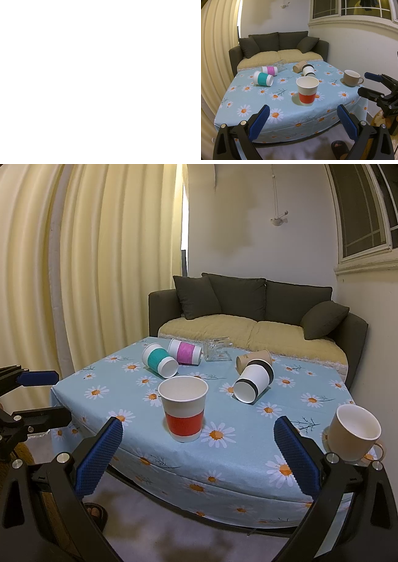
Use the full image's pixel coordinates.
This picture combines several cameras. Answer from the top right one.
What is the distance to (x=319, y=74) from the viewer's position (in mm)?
541

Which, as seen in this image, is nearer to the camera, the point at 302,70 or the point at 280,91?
the point at 280,91

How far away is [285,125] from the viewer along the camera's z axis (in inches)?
10.13

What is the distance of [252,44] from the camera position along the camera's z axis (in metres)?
1.01

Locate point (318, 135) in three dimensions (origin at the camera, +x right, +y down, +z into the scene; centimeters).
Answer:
(14.3, 44.3, 54.6)

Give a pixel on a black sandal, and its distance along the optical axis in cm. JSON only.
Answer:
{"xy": [340, 149], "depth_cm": 37.3}

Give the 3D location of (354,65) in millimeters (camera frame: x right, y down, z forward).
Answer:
(582, -158, 740)

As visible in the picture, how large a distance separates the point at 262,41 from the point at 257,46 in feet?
0.44

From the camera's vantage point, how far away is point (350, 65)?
2.595 ft

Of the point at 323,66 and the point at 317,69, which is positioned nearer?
the point at 317,69

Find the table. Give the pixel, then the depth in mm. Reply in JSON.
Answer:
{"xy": [289, 121], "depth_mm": 257}

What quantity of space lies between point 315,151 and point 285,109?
0.46 metres

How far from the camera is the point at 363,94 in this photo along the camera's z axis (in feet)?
0.39

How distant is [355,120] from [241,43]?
1243 mm

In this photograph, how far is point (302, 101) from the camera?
0.29 metres

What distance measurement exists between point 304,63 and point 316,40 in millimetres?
765

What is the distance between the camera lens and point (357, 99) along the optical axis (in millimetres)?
393

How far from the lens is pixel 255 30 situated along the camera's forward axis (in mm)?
1209

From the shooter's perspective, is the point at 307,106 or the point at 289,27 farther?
the point at 289,27

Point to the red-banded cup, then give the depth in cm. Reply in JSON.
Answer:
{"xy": [307, 91], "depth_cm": 25.3}
